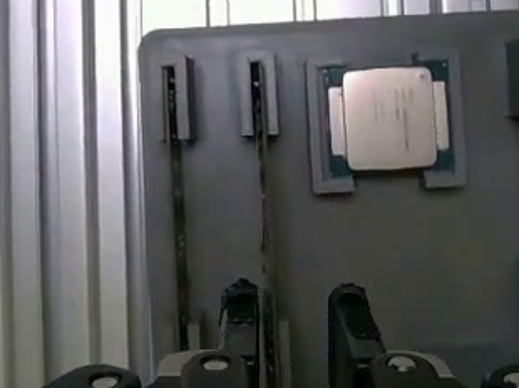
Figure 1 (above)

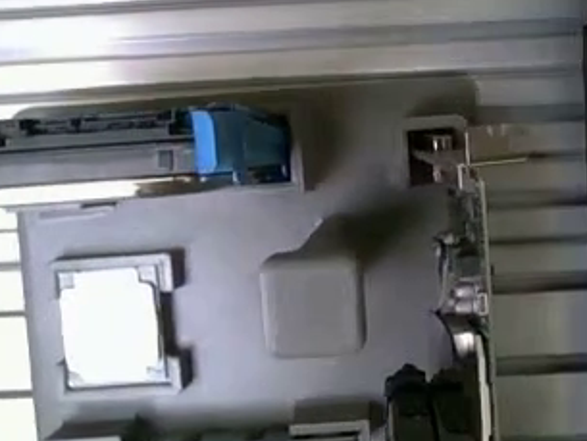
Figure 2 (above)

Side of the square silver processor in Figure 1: right.
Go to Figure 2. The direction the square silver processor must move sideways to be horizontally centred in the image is right.
